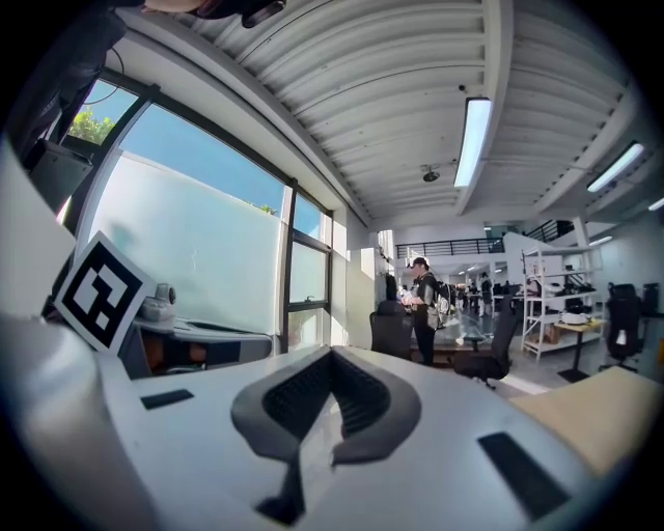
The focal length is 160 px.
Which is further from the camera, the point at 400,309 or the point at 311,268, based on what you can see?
the point at 311,268

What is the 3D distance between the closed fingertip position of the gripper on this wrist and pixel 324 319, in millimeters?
2264

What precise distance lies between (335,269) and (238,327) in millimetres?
1492

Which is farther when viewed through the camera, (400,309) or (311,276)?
(311,276)

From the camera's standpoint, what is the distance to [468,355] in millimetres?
1295

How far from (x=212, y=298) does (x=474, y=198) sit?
3.760 m

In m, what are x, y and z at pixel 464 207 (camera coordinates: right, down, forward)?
(2.215, -1.027, 2.131)

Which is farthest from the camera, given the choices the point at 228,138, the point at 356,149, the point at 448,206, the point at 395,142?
the point at 448,206

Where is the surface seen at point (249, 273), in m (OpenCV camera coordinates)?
(-0.756, 0.048, 1.289)

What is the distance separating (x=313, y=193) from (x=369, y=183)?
85.3 centimetres

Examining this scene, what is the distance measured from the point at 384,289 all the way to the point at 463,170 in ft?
6.447

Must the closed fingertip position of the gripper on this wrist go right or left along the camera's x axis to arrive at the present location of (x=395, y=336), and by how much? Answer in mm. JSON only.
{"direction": "right", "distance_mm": 675}

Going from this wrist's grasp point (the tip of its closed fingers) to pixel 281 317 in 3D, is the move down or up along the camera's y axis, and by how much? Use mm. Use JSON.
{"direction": "down", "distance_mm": 444}

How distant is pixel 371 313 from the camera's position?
1.776 meters

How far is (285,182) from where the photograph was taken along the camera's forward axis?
160.5 cm

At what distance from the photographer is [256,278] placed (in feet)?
4.434

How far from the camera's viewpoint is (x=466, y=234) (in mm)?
4159

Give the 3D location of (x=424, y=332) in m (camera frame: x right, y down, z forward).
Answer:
(1.110, 0.797, 1.697)

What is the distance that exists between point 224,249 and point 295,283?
2.787 ft

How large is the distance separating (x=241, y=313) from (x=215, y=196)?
3.235 feet

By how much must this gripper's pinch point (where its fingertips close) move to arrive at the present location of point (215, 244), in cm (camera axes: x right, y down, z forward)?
(-90.7, -23.4, 91.6)

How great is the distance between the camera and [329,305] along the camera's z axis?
226.8cm

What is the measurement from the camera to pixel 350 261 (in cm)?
221.0

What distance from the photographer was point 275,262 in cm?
154.6

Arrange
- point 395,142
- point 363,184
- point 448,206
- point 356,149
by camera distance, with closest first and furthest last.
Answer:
point 395,142 → point 356,149 → point 363,184 → point 448,206

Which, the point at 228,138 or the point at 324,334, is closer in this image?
the point at 228,138

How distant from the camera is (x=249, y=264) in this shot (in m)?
1.291
